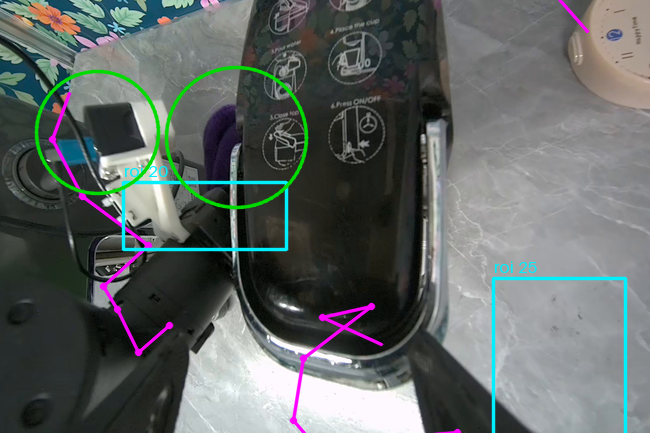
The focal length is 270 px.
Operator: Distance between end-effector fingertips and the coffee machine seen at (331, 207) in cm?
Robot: approx. 5.0 cm
